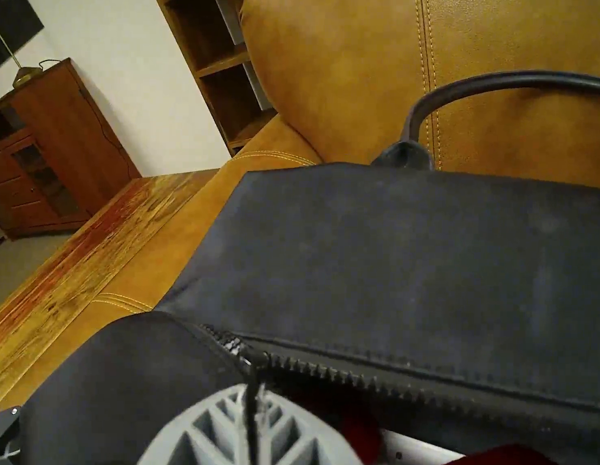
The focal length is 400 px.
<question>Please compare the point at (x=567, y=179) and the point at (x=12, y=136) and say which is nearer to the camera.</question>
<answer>The point at (x=567, y=179)</answer>
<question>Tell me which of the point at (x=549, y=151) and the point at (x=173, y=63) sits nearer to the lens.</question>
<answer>The point at (x=549, y=151)</answer>
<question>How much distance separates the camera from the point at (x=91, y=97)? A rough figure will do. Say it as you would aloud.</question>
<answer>Two thousand two hundred twenty-two millimetres</answer>
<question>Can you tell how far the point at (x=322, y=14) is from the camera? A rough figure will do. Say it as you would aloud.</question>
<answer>Four hundred sixty-two millimetres</answer>
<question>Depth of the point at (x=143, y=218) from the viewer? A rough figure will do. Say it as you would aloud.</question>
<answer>One thousand eighty-one millimetres</answer>
